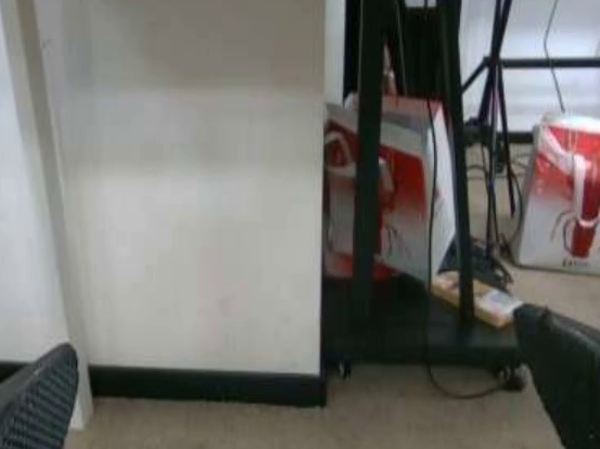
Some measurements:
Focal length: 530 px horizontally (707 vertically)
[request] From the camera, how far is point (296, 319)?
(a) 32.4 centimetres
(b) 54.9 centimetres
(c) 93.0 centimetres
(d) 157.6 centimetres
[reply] (c)
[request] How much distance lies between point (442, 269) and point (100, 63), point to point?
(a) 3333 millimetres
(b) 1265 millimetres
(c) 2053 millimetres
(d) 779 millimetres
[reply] (d)
